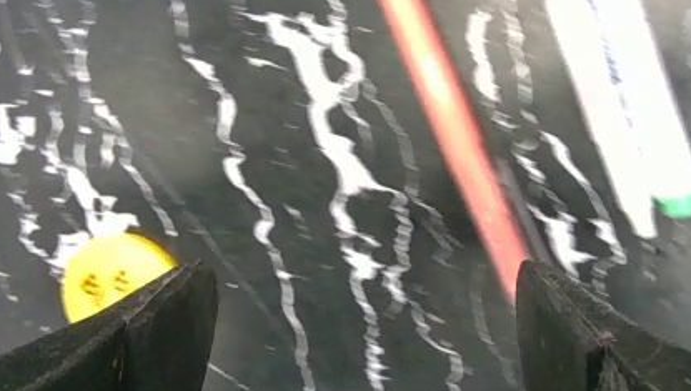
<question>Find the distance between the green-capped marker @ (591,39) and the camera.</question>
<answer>0.193 m</answer>
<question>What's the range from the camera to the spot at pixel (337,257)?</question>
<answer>0.241 m</answer>
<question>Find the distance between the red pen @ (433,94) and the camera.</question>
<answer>0.211 m</answer>
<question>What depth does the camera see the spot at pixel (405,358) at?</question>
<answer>0.239 m</answer>
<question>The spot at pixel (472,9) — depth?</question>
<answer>0.211 m</answer>
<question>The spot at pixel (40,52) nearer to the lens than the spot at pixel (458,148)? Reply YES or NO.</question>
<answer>NO</answer>
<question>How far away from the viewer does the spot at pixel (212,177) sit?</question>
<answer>0.252 m</answer>
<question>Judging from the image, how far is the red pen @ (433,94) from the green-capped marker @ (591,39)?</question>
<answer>0.047 m</answer>
